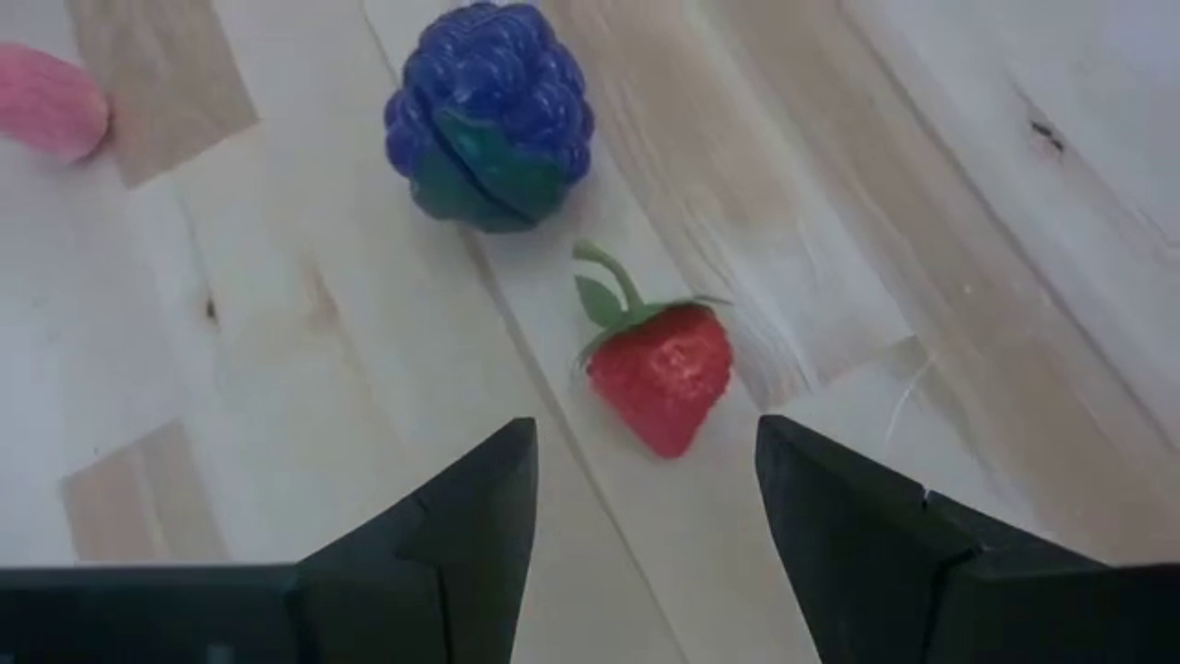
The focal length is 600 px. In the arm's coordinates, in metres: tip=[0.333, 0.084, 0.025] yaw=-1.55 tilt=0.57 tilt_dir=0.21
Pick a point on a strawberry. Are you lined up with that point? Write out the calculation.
Strawberry: at (657, 358)
Spot straight below the gripper: (652, 441)
Gap right in the picture ≈ 0.002 m
Gap up in the picture ≈ 0.017 m
Picture right, in the arm's axes = (cos(yaw), sin(yaw)) = (cos(-1.55), sin(-1.55)) = (0.021, -1.000)
Picture up, in the arm's axes = (-sin(yaw), cos(yaw)) = (1.000, 0.021)
Move = gap right * picture right + gap up * picture up = 0.002 * (0.021, -1.000) + 0.017 * (1.000, 0.021) = (0.017, -0.002) m
New position = tip + move = (0.333, 0.084) + (0.017, -0.002) = (0.350, 0.082) m
Distance to move = sqrt(0.017^2 + (-0.002)^2) = 0.017 m
Lined up (within 0.02 m)? 0.017 < 0.02, so yes
